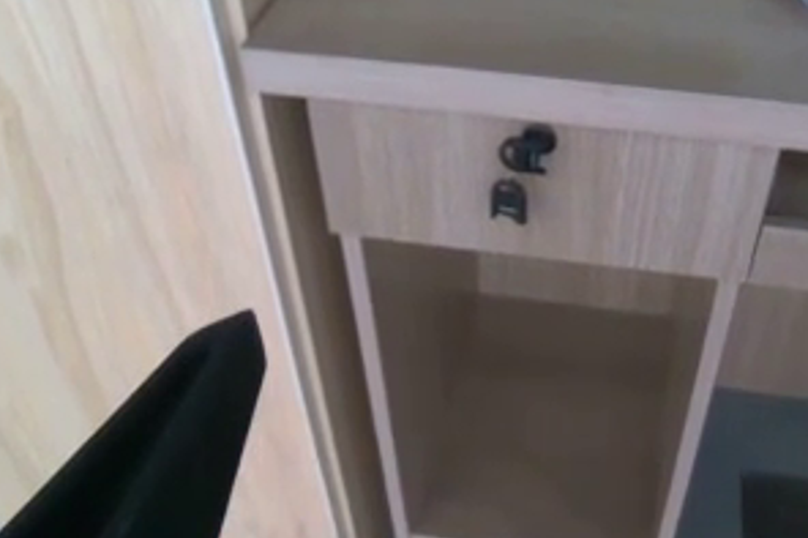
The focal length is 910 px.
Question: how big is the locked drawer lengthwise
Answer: About 284 mm.

